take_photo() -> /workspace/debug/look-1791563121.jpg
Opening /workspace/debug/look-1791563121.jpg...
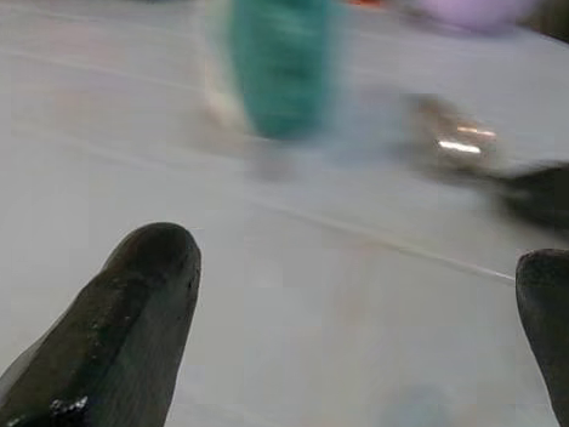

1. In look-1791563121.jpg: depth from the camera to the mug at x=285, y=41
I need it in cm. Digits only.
25.1
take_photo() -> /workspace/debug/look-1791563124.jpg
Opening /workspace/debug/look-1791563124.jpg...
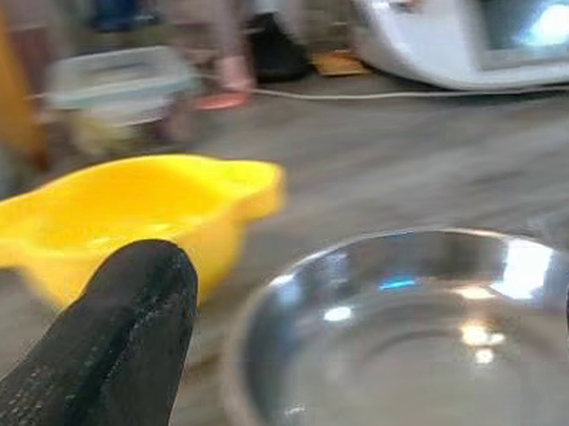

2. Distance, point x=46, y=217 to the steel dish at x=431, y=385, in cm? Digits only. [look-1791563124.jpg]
19.3
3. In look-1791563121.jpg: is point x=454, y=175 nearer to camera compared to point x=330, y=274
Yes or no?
no
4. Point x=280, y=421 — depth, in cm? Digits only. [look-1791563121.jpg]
15.0
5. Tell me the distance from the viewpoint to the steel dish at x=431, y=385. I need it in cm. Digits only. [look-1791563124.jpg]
21.6
